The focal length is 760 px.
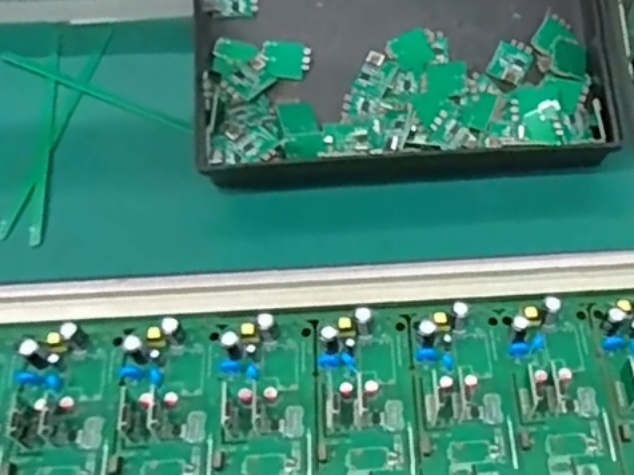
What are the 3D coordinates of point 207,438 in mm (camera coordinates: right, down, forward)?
(-52, 96, 366)

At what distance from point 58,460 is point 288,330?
124mm

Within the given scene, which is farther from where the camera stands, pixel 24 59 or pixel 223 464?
pixel 24 59

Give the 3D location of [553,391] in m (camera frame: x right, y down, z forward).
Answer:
(0.117, 0.076, 0.360)

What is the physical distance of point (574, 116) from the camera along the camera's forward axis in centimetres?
40.9

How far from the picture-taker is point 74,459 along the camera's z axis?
366 mm

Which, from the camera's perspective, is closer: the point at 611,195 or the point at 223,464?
the point at 223,464

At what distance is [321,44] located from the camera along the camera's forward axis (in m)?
0.445

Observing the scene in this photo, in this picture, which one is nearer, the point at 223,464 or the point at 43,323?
the point at 223,464

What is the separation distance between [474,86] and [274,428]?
0.217 m

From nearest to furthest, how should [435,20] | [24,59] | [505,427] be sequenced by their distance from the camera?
[505,427], [435,20], [24,59]

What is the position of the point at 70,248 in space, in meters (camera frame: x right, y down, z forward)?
(-0.132, 0.007, 0.428)

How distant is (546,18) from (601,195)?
0.371ft

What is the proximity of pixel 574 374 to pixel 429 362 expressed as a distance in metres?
0.074

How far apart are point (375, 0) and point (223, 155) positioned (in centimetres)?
13.4

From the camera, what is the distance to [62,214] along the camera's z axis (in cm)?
43.4

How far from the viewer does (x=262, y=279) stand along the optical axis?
0.404 m

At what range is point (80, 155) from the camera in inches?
17.96

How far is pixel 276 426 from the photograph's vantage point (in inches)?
14.41

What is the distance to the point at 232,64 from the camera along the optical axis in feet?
1.442

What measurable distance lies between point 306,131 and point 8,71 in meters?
0.194

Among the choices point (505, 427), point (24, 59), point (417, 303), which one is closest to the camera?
point (505, 427)

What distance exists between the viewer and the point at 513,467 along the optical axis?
34.5cm
